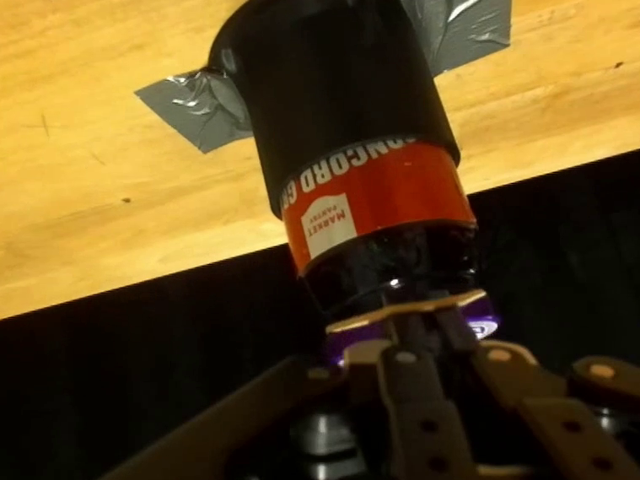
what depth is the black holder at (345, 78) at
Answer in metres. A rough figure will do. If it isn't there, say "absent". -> 0.23 m
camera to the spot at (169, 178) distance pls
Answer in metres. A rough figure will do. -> 0.36 m
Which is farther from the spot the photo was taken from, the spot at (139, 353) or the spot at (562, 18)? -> the spot at (139, 353)
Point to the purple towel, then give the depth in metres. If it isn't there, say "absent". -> absent
